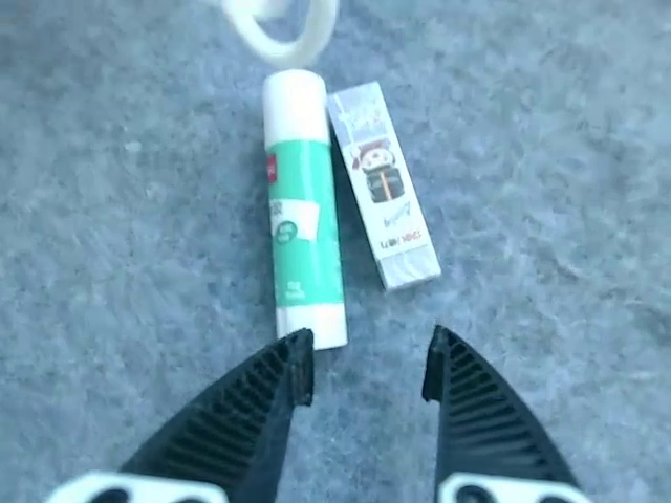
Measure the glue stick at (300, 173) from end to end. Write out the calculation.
Real size ≈ 7.6 cm
Edges: (294, 71), (311, 329)
Size in the image = sqrt((311 - 294)^2 + (329 - 71)^2) = 259 px
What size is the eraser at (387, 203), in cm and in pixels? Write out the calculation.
Real size ≈ 6.1 cm
Edges: (350, 88), (414, 283)
Size in the image = sqrt((414 - 350)^2 + (283 - 88)^2) = 205 px
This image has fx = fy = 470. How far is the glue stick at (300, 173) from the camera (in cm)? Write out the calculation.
Depth = focal length * real size / size in the image = 470 * 7.6 / 259 = 13.8 cm
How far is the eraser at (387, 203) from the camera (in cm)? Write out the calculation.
Depth = focal length * real size / size in the image = 470 * 6.1 / 205 = 14.0 cm
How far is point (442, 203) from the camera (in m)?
0.146
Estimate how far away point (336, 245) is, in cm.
13.9
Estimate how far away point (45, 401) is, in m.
0.152
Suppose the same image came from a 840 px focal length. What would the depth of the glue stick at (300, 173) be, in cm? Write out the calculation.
Depth = focal length * real size / size in the image = 840 * 7.6 / 259 = 24.6 cm
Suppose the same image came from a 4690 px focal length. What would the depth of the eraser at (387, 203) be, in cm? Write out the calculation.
Depth = focal length * real size / size in the image = 4690 * 6.1 / 205 = 139.6 cm
